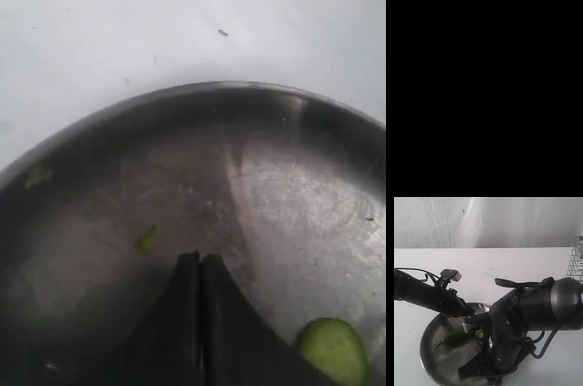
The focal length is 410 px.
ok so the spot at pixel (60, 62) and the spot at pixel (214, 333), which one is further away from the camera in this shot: The spot at pixel (60, 62).
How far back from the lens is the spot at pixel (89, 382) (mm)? 62 mm.
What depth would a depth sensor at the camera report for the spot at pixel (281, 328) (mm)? 147 mm.
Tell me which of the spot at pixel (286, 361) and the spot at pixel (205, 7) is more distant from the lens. The spot at pixel (205, 7).
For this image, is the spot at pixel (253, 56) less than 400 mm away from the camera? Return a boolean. True
